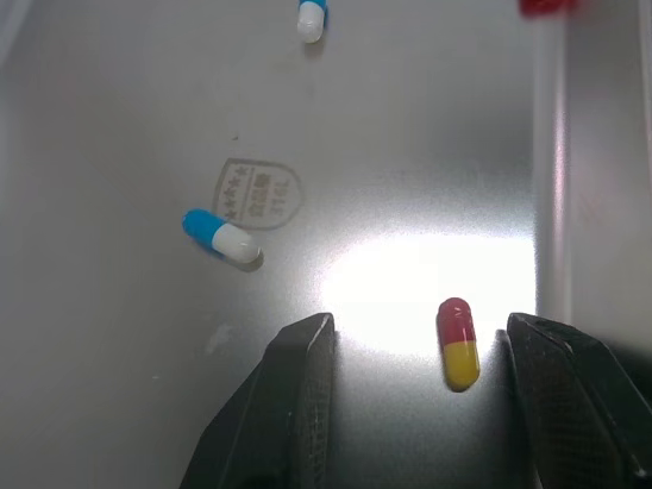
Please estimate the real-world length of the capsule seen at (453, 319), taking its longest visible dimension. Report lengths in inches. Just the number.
0.8

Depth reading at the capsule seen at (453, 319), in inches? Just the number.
4.2

